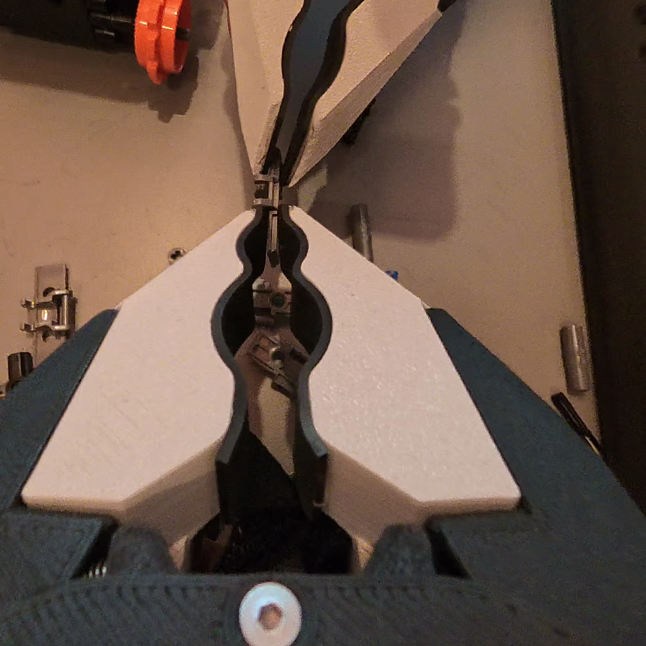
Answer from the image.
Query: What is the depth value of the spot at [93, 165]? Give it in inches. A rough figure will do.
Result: 8 in.
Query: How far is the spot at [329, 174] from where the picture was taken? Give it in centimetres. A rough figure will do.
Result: 21 cm.
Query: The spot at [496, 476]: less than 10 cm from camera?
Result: Yep.
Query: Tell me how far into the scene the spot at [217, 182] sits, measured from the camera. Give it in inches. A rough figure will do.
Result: 8 in.
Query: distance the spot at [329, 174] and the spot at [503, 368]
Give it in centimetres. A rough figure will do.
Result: 15 cm.
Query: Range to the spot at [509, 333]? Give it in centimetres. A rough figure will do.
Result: 21 cm.
